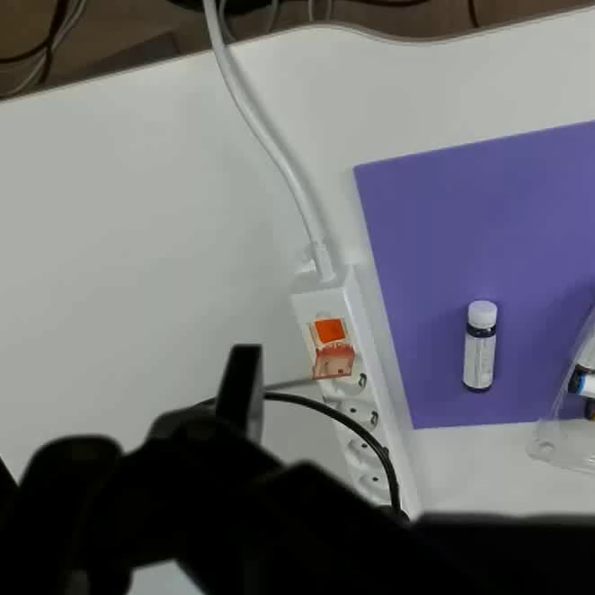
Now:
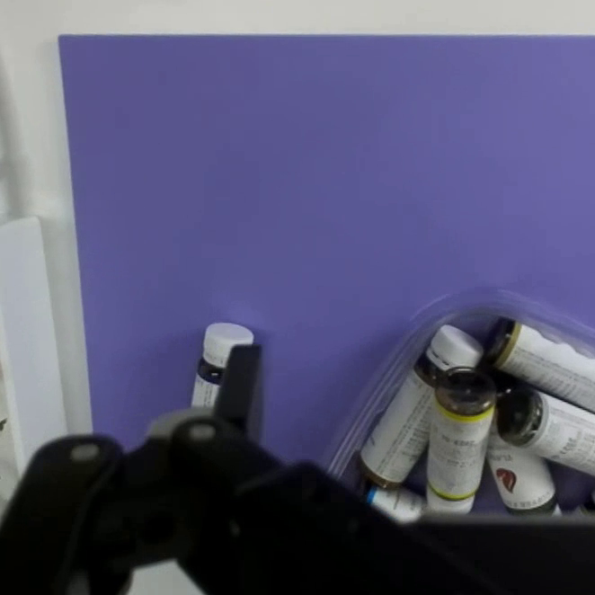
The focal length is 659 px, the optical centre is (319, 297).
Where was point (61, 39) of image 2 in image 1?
[355, 168]
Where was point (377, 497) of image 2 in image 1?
[587, 378]
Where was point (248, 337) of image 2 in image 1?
[494, 308]
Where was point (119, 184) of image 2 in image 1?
[399, 238]
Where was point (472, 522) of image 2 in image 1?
on the gripper
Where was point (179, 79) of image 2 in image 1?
[428, 176]
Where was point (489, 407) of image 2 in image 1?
out of view
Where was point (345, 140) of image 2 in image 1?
[535, 189]
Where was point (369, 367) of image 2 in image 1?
[567, 307]
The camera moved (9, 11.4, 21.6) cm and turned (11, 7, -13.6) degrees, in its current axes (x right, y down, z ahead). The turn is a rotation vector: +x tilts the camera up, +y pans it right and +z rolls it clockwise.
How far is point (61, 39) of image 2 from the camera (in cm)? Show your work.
In image 1: (355, 168)
Lens distortion: small
With the camera's turn undone = (355, 168) rotated by (-11, -7, 13.6) degrees = (289, 298)
Shift in y = 298 - 39 = 259 px
Pixels from centre = 298 - 297 = 1 px
Depth = (focal length × move down - pixels from centre × move ahead) / shift = (659 × 11.4 - 1 × 21.6) / 259 = (7512.6 - 21.6) / 259 = 7491 / 259 = 28.9 cm
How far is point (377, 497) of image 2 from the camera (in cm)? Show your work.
In image 1: (587, 378)
Lens distortion: small
With the camera's turn undone = (587, 378) rotated by (-11, -7, 13.6) degrees = (467, 557)
Shift in x = 467 - 377 = 90 px
Pixels from centre = 467 - 319 = 148 px
Depth = (focal length × move right - pixels from centre × move ahead) / shift = (659 × 9 - 148 × 21.6) / 90 = (5931 - 3196.8) / 90 = 2734.2 / 90 = 30.4 cm
